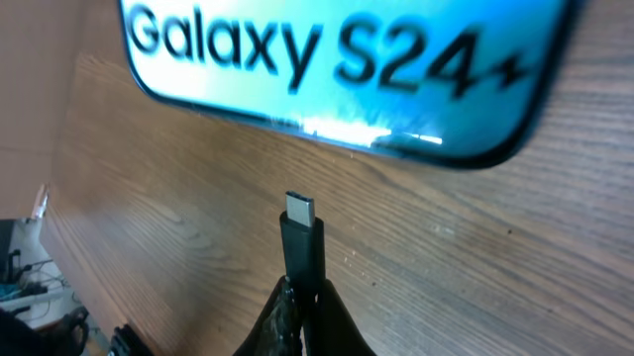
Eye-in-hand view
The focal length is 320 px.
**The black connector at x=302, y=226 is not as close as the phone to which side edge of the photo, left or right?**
right

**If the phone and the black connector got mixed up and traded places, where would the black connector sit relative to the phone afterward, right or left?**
right

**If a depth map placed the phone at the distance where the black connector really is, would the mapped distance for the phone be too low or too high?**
too high

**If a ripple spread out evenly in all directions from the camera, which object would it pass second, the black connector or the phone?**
the black connector

